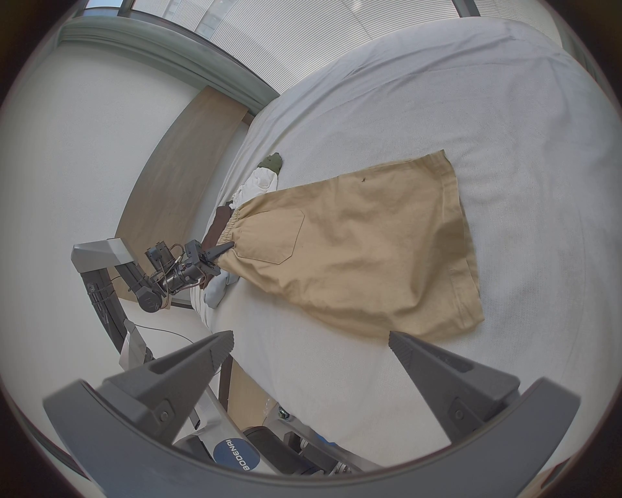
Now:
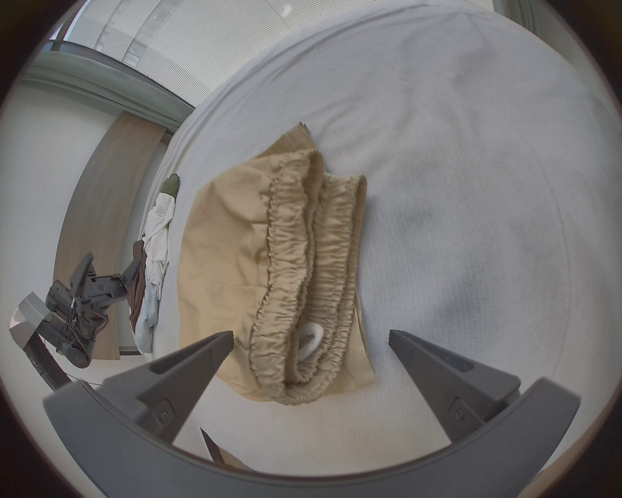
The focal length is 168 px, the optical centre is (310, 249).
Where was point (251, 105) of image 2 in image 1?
[372, 110]
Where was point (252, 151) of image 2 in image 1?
[387, 155]
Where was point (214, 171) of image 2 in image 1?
[338, 160]
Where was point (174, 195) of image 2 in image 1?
[277, 172]
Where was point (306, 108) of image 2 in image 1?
[438, 134]
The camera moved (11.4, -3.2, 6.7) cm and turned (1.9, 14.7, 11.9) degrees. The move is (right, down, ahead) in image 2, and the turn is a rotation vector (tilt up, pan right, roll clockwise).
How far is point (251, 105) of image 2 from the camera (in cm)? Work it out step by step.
In image 1: (372, 110)
Lens distortion: too large to triangulate
Depth by eye ≈ 26.7 cm
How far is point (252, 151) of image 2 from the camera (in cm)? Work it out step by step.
In image 1: (387, 155)
Lens distortion: too large to triangulate
Depth by eye ≈ 21.4 cm
